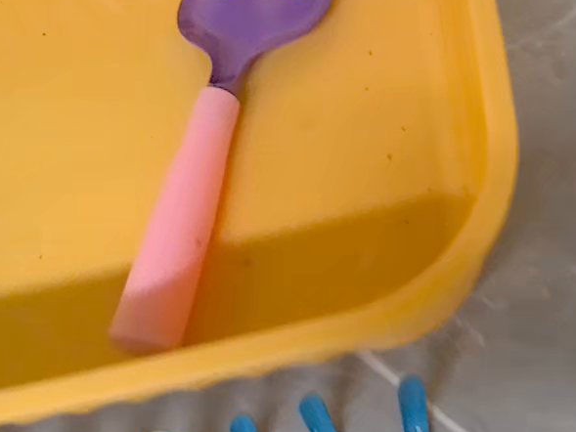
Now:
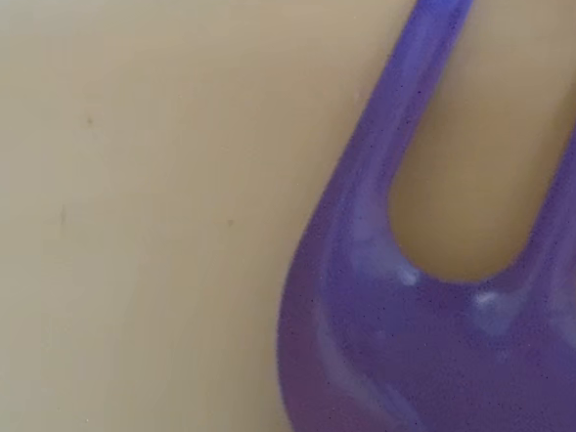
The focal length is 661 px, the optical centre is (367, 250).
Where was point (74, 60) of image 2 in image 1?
out of view
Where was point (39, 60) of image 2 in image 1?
out of view
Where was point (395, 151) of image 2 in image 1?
out of view
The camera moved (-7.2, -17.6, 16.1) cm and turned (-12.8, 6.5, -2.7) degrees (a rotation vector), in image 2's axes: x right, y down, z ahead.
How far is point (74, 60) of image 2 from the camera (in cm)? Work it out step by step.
In image 1: out of view, so can't triangulate
Depth by eye ≈ 10.9 cm
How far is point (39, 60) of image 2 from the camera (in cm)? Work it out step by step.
In image 1: out of view, so can't triangulate
Depth by eye ≈ 11.0 cm
